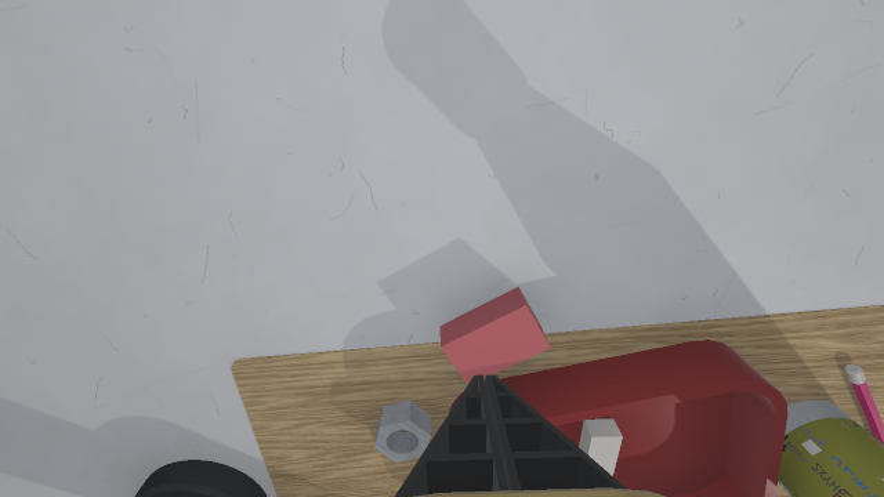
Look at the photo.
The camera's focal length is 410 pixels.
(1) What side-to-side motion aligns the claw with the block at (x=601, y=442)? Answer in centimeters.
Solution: right by 9 centimeters
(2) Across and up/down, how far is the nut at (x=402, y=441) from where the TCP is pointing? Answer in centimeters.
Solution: left by 4 centimeters; down by 14 centimeters
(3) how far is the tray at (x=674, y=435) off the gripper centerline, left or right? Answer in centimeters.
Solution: right by 15 centimeters
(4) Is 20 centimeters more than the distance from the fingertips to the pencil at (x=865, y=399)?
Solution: no
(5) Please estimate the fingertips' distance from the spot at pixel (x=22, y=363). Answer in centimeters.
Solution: about 30 centimeters
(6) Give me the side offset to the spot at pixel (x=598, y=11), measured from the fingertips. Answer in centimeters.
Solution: right by 6 centimeters
